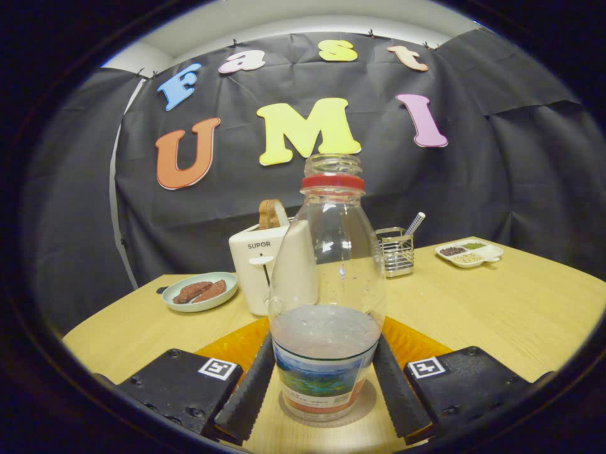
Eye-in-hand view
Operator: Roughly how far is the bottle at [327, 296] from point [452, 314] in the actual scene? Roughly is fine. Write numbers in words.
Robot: eleven inches
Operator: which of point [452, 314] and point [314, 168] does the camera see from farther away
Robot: point [452, 314]
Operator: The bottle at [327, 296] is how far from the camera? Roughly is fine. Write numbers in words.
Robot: three inches
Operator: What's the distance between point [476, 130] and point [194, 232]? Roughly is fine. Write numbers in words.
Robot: fifty-one inches
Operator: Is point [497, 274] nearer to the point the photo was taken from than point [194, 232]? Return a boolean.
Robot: true
